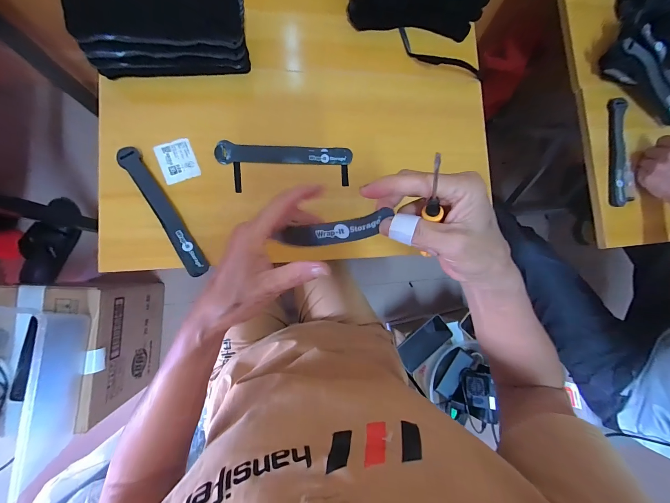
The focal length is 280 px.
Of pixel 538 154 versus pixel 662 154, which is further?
pixel 538 154

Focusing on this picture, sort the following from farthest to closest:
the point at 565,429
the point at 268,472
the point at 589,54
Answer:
the point at 589,54 > the point at 565,429 > the point at 268,472

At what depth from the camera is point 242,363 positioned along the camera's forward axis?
40.3cm

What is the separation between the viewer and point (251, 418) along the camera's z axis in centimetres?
26.6

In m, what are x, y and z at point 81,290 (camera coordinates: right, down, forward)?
(-0.513, 0.080, 0.569)

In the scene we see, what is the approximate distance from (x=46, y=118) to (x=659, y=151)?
1490mm

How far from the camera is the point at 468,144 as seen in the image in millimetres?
483

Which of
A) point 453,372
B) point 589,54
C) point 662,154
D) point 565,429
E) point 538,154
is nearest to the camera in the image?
point 565,429

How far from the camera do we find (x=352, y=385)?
0.29m

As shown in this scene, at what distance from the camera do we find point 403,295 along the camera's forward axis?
0.98 metres

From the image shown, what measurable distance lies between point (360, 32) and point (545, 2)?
49.0cm

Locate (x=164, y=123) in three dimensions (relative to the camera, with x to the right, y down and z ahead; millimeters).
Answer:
(-262, -197, 432)

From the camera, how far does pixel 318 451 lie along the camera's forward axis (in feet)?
0.70

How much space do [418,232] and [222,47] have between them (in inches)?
15.03

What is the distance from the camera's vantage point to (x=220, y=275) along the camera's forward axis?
22.1 cm

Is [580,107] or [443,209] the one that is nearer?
[443,209]

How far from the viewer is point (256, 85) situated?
0.47 metres

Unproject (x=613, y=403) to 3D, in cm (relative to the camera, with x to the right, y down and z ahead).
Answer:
(60.3, 32.9, 60.8)

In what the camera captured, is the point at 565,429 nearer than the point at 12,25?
Yes

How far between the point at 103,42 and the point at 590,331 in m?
1.01

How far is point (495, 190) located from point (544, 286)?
438 mm

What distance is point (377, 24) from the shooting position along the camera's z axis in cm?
46.5

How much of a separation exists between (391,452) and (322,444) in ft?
0.17
